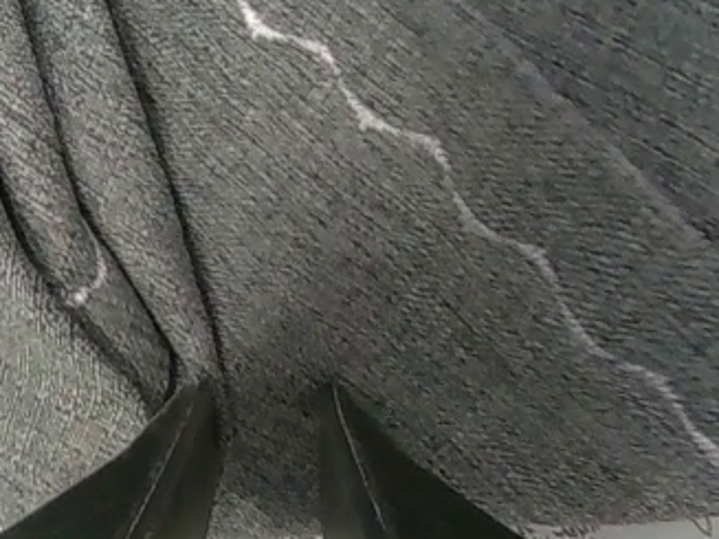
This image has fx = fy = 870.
Q1. The surface at (528, 91) vs the surface at (38, 469): is the first one nearer the camera? Write 1 for yes and 0 for no.
A1. 1

Q2. The surface at (240, 515) and the surface at (38, 469): distance, in mm? Just the number.
A2. 40

Q3. Please report the distance between the lens and the surface at (196, 205). Answer in mm. Just the number.
A3. 148

Q4. Find the distance between the surface at (29, 12) and the camera. Answer in mm. Just the number.
A4. 147

Q5. Let me know whether the surface at (240, 515) is farther from the camera than 300 mm. Write 1 for yes and 0 for no.
A5. 0

Q6. i need the depth for the surface at (7, 504)
Answer in mm. Just the number.
A6. 166

